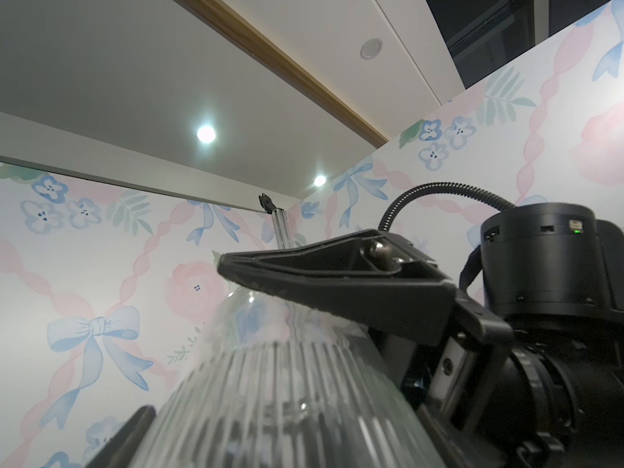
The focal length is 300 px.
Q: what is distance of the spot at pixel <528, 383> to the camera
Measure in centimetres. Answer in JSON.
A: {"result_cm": 12.2}
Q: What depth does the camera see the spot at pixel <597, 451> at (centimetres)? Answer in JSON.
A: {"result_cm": 12.1}
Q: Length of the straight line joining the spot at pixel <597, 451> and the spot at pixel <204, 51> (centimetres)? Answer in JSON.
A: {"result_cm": 190.4}
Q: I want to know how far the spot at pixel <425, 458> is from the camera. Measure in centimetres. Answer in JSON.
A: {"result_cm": 7.1}
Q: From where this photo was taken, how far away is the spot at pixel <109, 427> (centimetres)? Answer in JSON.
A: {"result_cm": 46.7}
